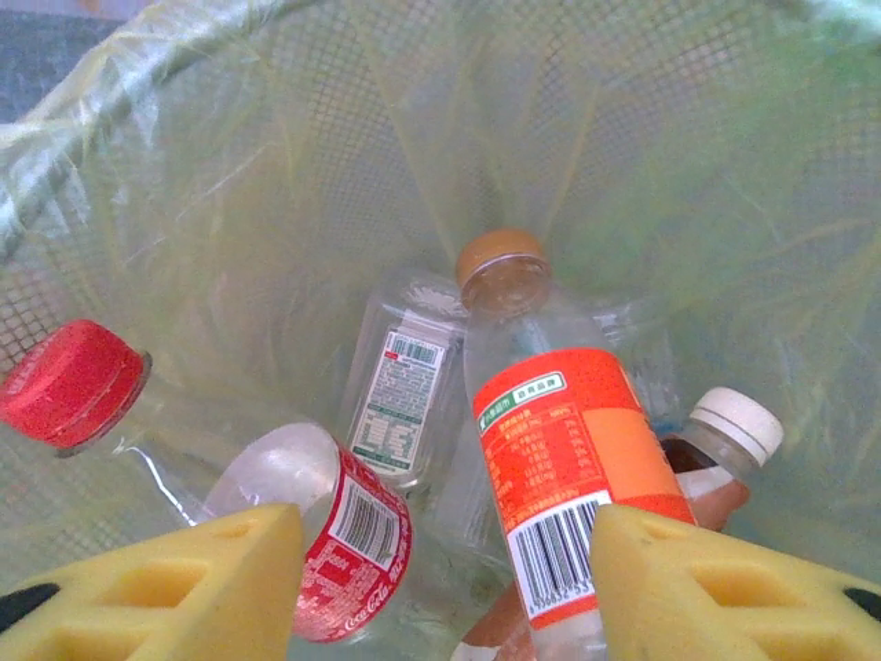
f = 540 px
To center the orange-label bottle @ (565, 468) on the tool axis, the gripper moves 3.4 centimetres to the right and 3.2 centimetres down.
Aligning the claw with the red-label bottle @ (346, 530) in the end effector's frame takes 3.2 centimetres to the left and 5.9 centimetres down.
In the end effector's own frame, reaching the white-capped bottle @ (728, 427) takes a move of 10.9 centimetres to the right, 5.3 centimetres down and 10.0 centimetres forward.
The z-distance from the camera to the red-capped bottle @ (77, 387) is 12.5 centimetres.
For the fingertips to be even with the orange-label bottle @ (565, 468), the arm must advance 5.3 centimetres.
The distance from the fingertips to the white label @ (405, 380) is 15.3 centimetres.
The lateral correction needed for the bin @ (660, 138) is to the right.
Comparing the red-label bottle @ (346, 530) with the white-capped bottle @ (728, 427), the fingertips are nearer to the red-label bottle.
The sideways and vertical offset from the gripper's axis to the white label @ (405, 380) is 1.9 centimetres to the left and 5.7 centimetres down.
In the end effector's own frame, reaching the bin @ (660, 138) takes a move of 6.5 centimetres to the right, 5.2 centimetres up and 10.5 centimetres forward.
